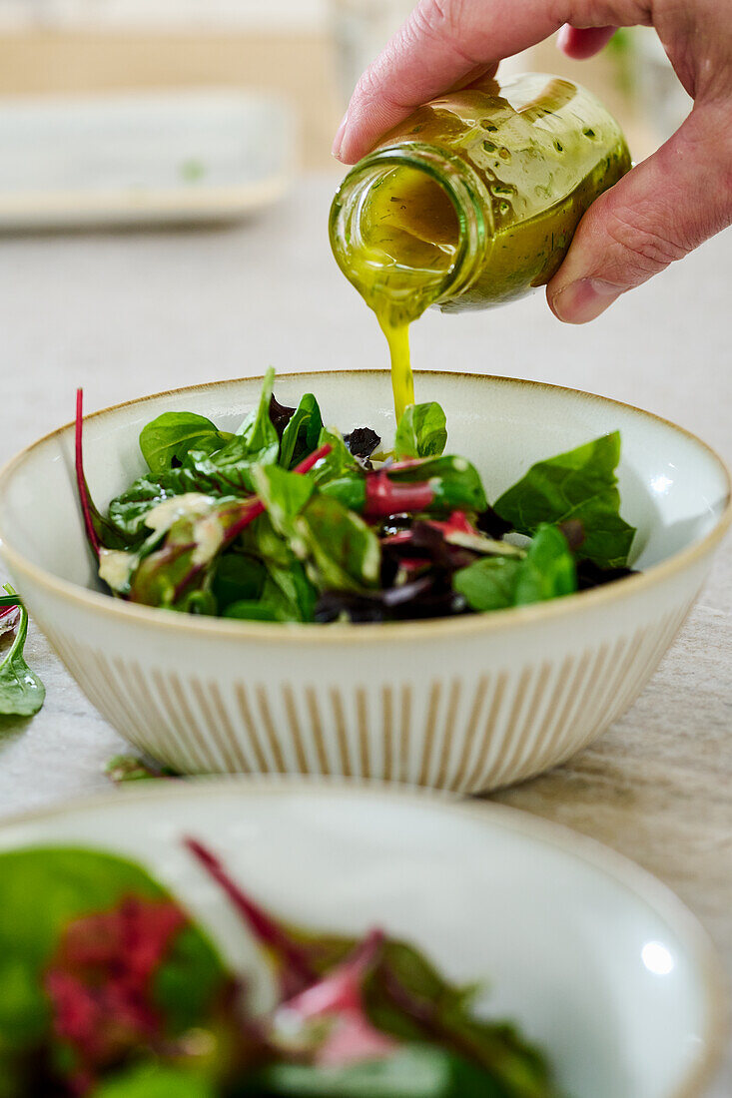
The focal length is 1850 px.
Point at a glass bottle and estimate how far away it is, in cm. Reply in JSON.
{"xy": [475, 197], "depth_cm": 41.2}
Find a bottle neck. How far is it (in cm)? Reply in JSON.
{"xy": [411, 226], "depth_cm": 44.8}
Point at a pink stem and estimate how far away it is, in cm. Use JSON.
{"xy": [80, 472], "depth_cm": 41.3}
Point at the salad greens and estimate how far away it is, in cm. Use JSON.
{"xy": [350, 519], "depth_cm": 36.9}
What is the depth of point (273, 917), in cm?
31.2
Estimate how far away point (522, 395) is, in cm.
44.4
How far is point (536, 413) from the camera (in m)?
0.44
